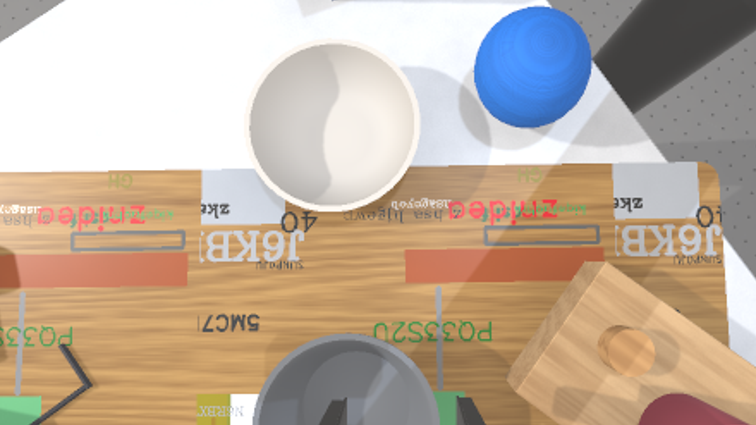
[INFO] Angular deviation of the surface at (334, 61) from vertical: 31 degrees
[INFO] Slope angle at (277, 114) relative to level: 51 degrees
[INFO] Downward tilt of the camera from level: 81 degrees
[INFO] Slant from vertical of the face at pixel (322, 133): 90 degrees
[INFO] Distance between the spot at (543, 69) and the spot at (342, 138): 11.1 cm
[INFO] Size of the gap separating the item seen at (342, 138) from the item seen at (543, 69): 3.1 cm
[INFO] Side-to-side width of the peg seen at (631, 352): 2.1 cm
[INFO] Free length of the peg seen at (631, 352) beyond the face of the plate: 1.2 cm
